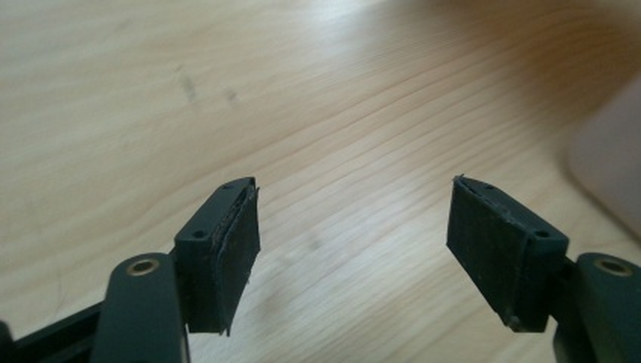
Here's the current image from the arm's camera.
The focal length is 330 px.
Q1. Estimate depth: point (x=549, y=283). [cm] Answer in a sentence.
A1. Point (x=549, y=283) is at a depth of 7.0 centimetres.

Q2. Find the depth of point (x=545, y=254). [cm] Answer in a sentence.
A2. Along the camera's viewing axis, point (x=545, y=254) is 6.9 centimetres out.

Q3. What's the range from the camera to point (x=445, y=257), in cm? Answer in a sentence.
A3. Point (x=445, y=257) has a depth from the camera of 21.9 centimetres.

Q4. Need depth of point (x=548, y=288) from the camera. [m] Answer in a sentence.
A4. In camera coordinates, point (x=548, y=288) has a depth of 0.071 metres.

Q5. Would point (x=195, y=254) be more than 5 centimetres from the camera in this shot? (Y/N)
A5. Y

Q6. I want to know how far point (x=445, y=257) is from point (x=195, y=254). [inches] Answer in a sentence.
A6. From point (x=445, y=257) to point (x=195, y=254) it is 7.4 inches.

